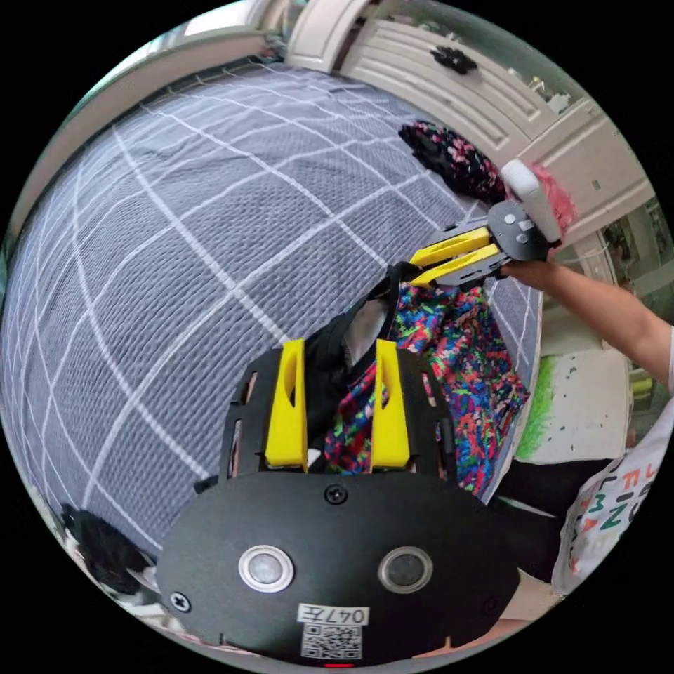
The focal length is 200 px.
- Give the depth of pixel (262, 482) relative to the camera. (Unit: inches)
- 1.9 inches
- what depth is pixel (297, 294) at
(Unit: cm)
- 22.0 centimeters
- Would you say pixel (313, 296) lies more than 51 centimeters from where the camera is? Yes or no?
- No
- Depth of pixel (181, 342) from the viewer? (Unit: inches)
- 6.6 inches
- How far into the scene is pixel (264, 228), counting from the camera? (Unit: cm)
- 22.2 centimeters
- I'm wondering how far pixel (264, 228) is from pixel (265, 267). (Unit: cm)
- 6.1 centimeters
